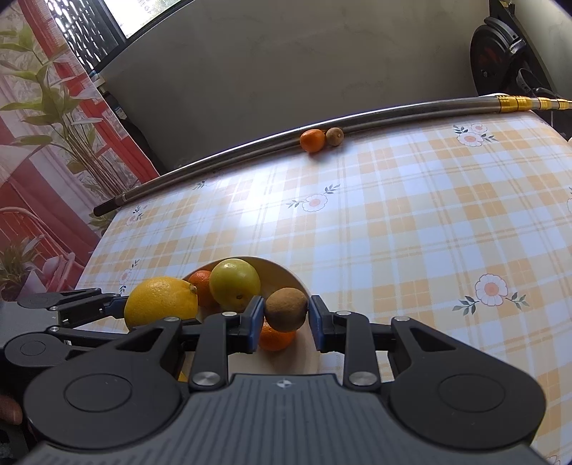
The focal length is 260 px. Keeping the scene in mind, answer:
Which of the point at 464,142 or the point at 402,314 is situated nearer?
the point at 402,314

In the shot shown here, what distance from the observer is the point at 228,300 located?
228 millimetres

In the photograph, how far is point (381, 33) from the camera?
3.068 feet

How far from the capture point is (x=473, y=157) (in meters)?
0.261

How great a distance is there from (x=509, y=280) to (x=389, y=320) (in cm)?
11.5

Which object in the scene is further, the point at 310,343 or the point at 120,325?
the point at 120,325

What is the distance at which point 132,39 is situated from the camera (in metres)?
1.096

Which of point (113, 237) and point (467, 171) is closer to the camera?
point (467, 171)

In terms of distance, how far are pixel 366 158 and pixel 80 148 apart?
3.085 ft

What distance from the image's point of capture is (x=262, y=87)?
1.261 metres

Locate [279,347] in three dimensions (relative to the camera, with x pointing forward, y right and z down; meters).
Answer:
(0.195, -0.004, 0.087)

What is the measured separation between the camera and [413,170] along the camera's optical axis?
0.290 meters

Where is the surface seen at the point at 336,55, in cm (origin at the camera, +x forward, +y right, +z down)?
(107.3, 25.6, -88.6)

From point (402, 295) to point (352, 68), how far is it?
1295mm

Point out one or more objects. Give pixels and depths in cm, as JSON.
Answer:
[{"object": "orange", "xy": [275, 338], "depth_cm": 19.3}, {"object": "brown kiwi", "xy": [286, 309], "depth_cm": 13.3}]

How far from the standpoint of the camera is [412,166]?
0.963ft

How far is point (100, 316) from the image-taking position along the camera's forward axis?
7.12 inches

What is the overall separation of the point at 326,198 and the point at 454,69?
133.9cm
